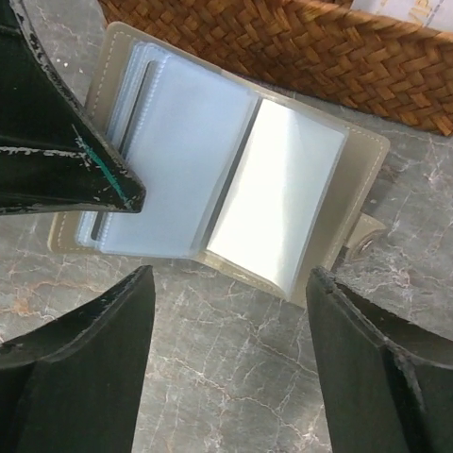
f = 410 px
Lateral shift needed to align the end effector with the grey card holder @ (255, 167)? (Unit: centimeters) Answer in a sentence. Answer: To line the gripper up with the grey card holder @ (255, 167), it needs to move 1.2 cm to the right.
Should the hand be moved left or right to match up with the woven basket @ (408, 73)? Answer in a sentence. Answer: To reach the woven basket @ (408, 73), the hand has to go right.
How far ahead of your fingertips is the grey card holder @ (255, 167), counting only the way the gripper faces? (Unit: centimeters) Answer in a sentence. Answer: The axial distance from the jaws to the grey card holder @ (255, 167) is 7.4 cm.
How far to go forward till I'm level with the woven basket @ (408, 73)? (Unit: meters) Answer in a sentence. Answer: The woven basket @ (408, 73) lies ahead of the gripper tips, along the gripper axis, by 0.120 m.
